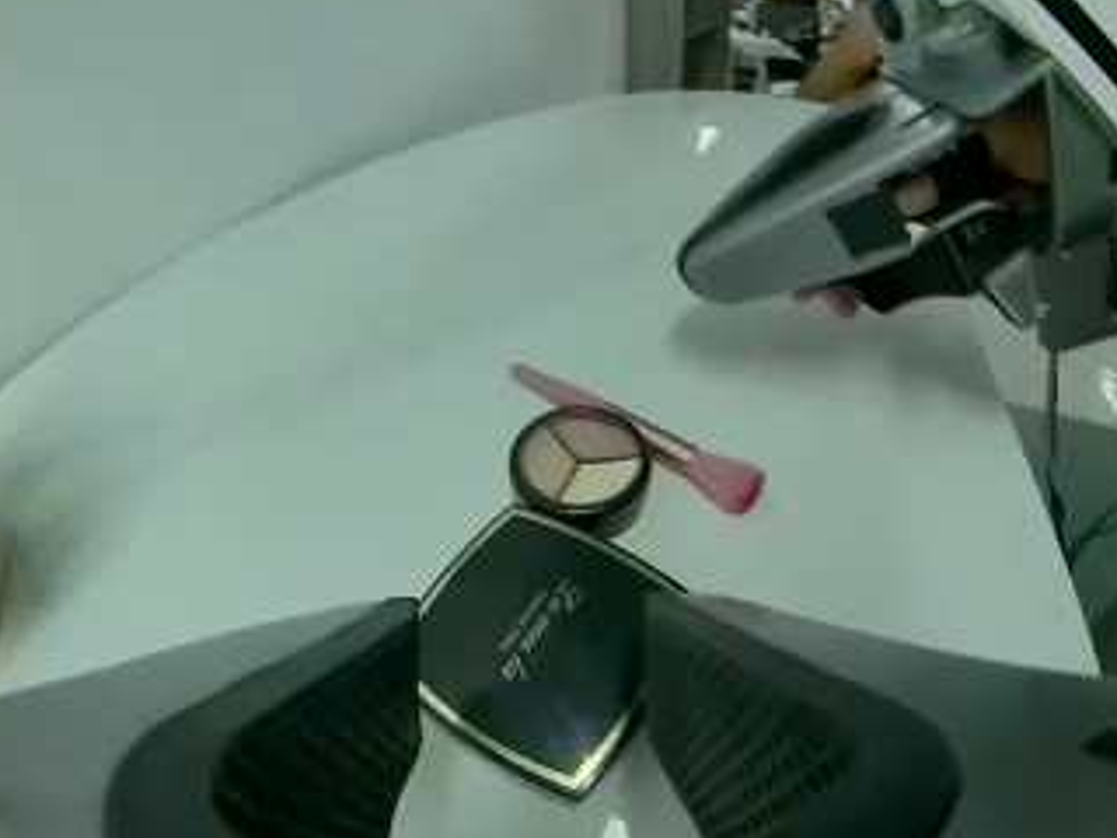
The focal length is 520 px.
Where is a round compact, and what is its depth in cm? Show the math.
Location: (577, 459)
Edge pixels: (514, 443), (646, 487)
Apparent size = sqrt((646 - 514)**2 + (487 - 443)**2) = 139 px
Real size ~ 4.8 cm
Depth = focal length * real size / apparent size = 520 * 4.8 / 139 = 18.0 cm
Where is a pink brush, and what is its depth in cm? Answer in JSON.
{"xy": [734, 487], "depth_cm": 17.2}
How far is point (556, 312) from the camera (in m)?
0.28
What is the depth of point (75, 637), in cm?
14.1
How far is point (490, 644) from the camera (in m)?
0.12
